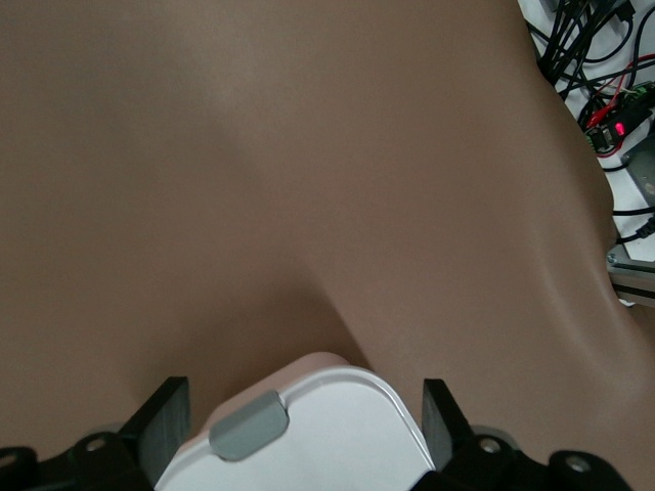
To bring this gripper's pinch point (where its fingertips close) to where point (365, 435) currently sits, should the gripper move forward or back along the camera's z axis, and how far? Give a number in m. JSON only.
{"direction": "forward", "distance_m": 0.171}

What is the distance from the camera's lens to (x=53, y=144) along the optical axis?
44.2 centimetres

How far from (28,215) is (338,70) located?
39.2cm

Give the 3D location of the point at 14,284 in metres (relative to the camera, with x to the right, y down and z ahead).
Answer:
(-0.361, 0.040, 0.449)

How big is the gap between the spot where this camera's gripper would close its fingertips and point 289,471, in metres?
0.211

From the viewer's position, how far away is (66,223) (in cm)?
44.9

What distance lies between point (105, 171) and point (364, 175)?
0.979ft

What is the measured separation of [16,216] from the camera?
1.456 ft

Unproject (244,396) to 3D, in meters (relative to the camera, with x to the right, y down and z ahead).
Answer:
(-0.096, 0.163, 0.440)

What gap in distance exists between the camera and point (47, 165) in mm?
443

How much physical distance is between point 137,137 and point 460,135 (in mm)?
379

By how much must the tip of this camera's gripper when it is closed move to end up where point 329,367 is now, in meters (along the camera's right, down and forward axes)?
(0.009, 0.040, 0.178)

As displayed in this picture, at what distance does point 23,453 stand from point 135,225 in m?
0.393

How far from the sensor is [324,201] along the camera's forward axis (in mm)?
473

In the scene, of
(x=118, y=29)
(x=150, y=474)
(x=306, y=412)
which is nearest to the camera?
(x=150, y=474)

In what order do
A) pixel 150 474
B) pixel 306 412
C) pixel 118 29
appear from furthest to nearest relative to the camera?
pixel 118 29
pixel 306 412
pixel 150 474

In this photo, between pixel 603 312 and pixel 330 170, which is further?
pixel 603 312

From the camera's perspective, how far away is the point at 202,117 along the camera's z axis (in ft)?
1.490

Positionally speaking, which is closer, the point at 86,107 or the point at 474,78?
the point at 86,107

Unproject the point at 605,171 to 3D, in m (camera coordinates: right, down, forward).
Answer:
(0.356, -0.102, 0.510)

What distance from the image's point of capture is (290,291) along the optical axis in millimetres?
477

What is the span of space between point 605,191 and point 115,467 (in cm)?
58.1

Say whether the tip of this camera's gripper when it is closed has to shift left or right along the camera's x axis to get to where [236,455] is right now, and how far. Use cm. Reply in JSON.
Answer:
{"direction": "left", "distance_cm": 6.6}

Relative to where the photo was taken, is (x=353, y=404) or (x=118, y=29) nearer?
(x=353, y=404)

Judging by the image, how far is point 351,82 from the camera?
1.530 ft

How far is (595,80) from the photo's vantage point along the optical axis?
1.620ft

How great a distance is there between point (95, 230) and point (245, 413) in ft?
0.932
